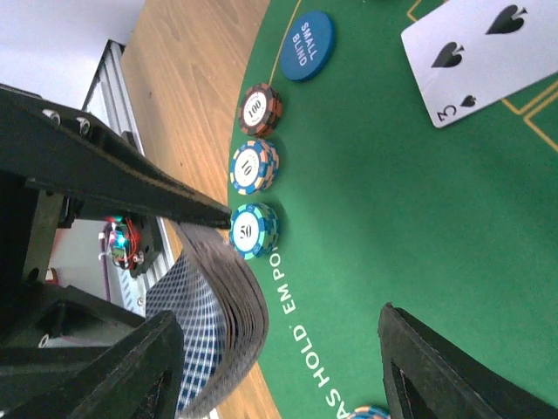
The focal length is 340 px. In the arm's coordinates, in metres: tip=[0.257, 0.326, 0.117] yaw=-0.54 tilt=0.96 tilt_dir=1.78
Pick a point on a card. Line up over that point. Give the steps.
Card: pixel (475, 51)
Going straight down, the gripper lands at: (427, 304)
Gap right in the picture ≈ 0.036 m
Gap up in the picture ≈ 0.117 m
Picture right, in the arm's axes = (cos(yaw), sin(yaw)) = (cos(-0.54), sin(-0.54)) = (0.858, -0.514)
Picture up, in the arm's axes = (-sin(yaw), cos(yaw)) = (0.514, 0.858)
Move = gap right · picture right + gap up · picture up = 0.036 · (0.858, -0.514) + 0.117 · (0.514, 0.858) = (0.091, 0.082) m
Goal = tip + move = (0.257, 0.326) + (0.091, 0.082) = (0.348, 0.408) m
Distance to move = √(0.091² + 0.082²) = 0.122 m
Lined up already (within 0.02 m)? 0.122 ≥ 0.02, so no
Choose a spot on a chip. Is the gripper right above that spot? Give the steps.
Chip: pixel (260, 109)
Going straight down, the gripper lands at: (427, 304)
Gap right in the picture ≈ -0.105 m
Gap up in the picture ≈ 0.136 m
Picture right, in the arm's axes = (cos(yaw), sin(yaw)) = (cos(-0.54), sin(-0.54)) = (0.858, -0.514)
Picture up, in the arm's axes = (-sin(yaw), cos(yaw)) = (0.514, 0.858)
Move = gap right · picture right + gap up · picture up = -0.105 · (0.858, -0.514) + 0.136 · (0.514, 0.858) = (-0.020, 0.171) m
Goal = tip + move = (0.257, 0.326) + (-0.020, 0.171) = (0.237, 0.497) m
Distance to move = √((-0.020)² + 0.171²) = 0.172 m
Lined up (within 0.02 m)? 0.172 ≥ 0.02, so no
